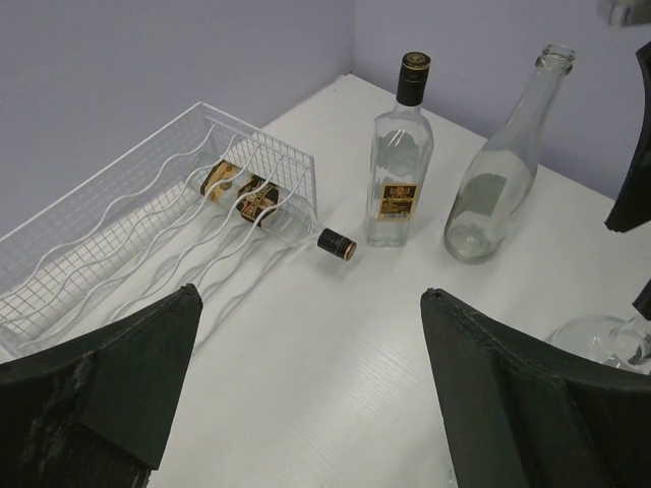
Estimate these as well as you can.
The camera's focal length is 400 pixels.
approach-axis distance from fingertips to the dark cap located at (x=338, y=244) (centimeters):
26
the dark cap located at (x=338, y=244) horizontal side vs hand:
right
